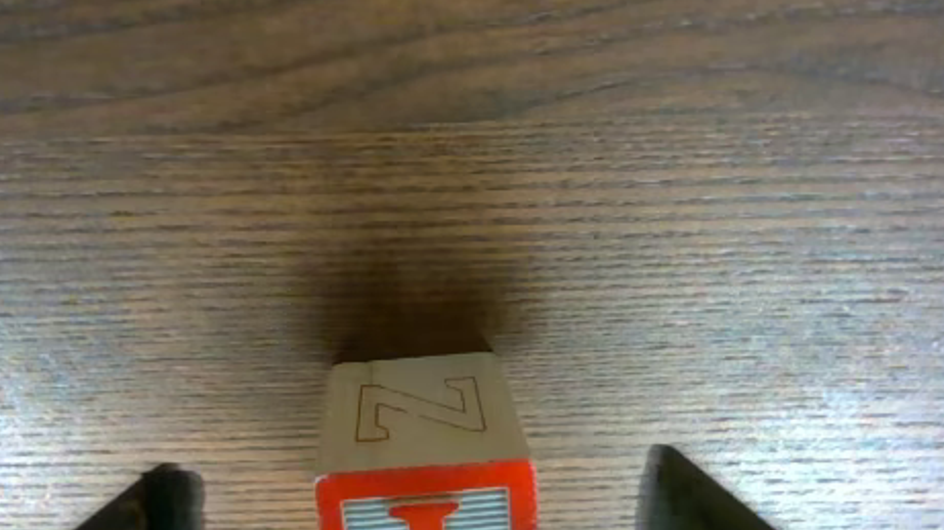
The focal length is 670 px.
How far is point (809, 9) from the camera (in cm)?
9.7
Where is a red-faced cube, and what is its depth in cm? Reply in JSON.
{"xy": [426, 494], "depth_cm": 8.9}
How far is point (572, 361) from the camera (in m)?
0.116
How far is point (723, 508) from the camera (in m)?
0.076
